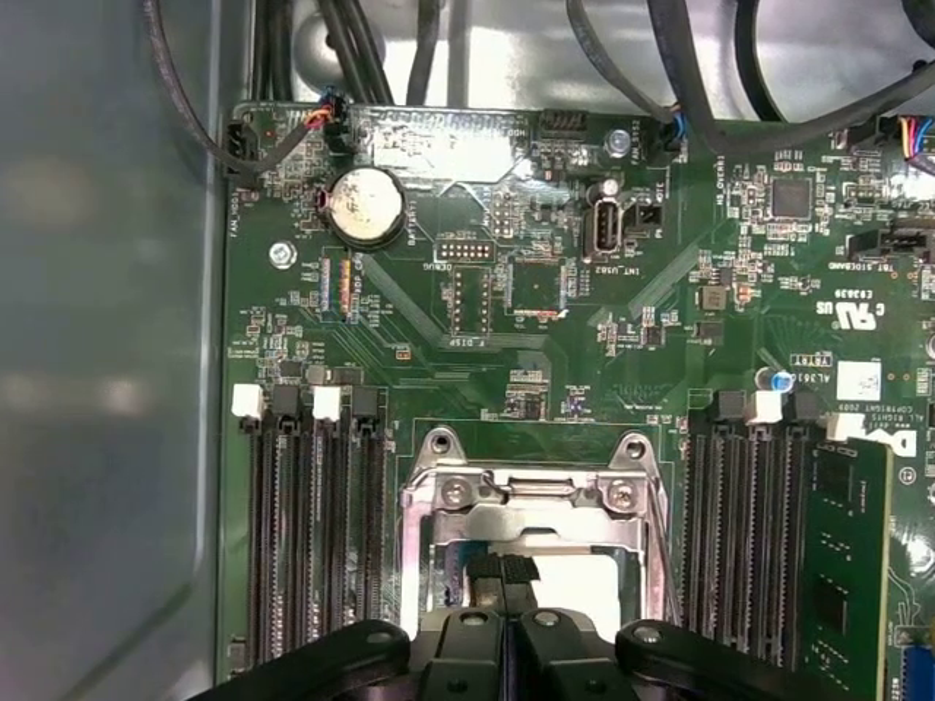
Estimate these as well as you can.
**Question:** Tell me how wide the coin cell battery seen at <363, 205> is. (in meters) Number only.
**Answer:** 0.02

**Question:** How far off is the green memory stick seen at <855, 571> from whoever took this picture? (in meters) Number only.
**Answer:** 0.14

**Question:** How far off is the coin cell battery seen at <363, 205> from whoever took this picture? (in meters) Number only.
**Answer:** 0.16

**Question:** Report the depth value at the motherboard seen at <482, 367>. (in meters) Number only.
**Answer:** 0.17

